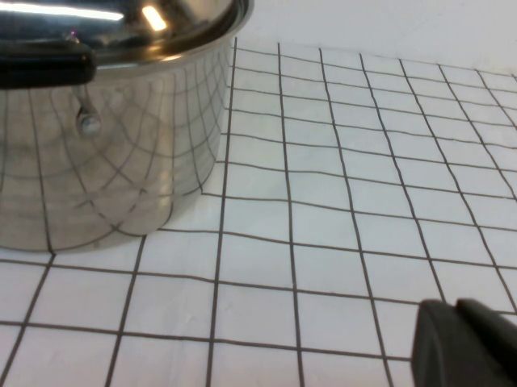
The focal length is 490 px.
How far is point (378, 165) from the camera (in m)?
0.40
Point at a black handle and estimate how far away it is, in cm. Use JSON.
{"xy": [56, 64], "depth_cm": 17.6}
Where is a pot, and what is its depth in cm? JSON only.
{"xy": [114, 84], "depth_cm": 21.0}
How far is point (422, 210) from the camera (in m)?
0.37
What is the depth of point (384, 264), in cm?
32.0
